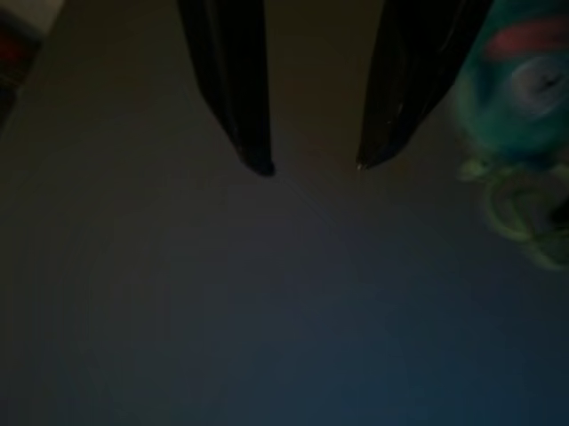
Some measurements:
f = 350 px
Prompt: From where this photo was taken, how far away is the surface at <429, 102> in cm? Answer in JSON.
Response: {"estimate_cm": 8}

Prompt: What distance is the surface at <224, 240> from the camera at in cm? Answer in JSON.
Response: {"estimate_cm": 36}

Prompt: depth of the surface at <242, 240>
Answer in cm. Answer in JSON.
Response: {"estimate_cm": 36}

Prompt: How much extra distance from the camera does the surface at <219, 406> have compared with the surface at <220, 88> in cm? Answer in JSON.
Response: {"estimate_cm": 22}

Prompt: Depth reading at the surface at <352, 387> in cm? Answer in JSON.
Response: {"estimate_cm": 31}

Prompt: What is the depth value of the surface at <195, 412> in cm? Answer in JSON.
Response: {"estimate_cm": 29}

